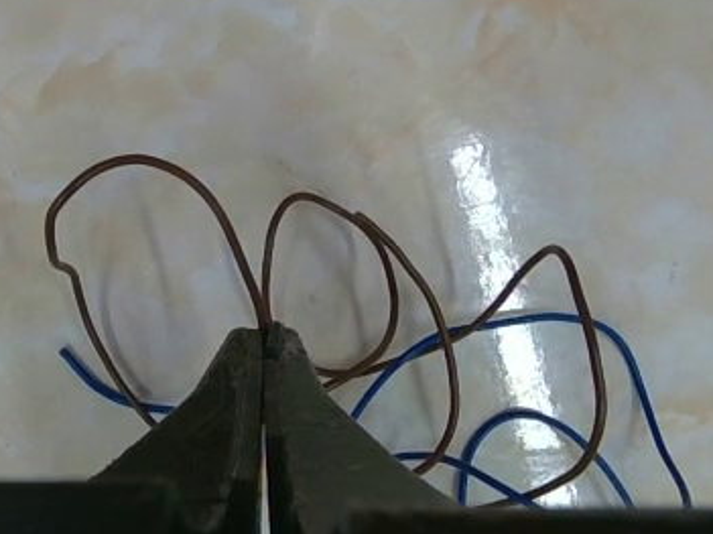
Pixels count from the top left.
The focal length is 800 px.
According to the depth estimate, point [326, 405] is 10.4 cm from the camera.
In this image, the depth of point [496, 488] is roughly 19.8 cm.
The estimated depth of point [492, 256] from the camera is 19.8 cm.
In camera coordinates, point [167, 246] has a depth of 18.1 cm.
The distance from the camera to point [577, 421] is 20.3 cm.
